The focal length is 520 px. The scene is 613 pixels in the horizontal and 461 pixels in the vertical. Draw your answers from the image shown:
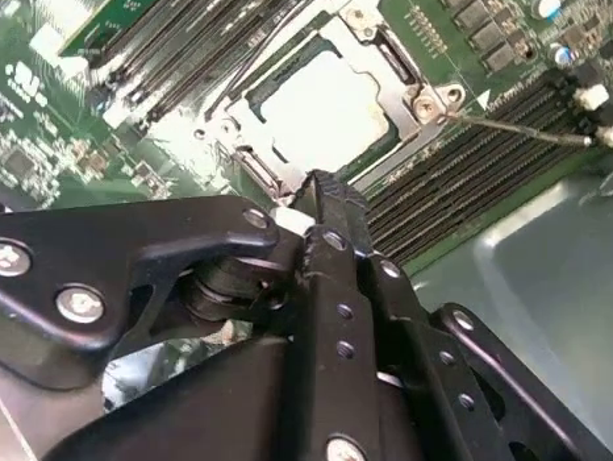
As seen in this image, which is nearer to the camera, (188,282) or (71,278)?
(71,278)

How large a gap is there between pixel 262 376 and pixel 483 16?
0.18 m

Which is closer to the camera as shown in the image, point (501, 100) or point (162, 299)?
point (162, 299)

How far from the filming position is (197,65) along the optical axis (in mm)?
212

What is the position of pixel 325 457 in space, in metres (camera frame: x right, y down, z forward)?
(0.002, 0.027, 0.061)

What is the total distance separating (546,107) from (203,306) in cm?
17.8

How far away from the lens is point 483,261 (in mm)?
238

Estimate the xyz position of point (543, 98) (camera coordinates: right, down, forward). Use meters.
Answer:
(0.098, -0.055, 0.218)

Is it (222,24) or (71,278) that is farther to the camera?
(222,24)

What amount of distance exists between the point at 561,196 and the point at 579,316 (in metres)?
0.07

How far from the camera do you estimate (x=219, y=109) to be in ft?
0.72

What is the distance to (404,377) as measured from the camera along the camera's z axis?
0.09 meters

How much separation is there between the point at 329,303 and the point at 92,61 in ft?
0.53

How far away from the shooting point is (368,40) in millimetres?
207

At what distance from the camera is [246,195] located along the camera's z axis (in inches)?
9.51

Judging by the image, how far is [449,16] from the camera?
206 mm

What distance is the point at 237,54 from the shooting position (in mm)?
211
